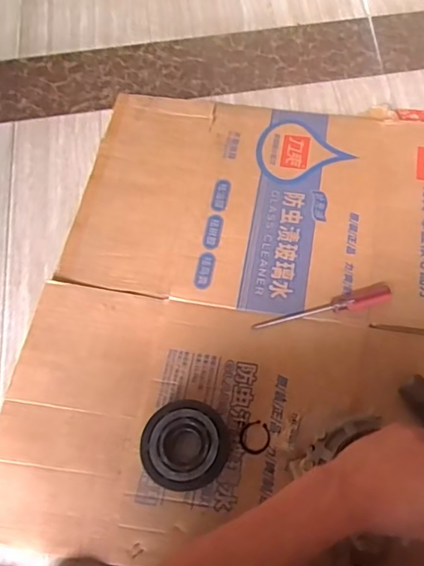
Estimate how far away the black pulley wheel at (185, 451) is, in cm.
59.9
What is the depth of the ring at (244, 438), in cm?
62.3
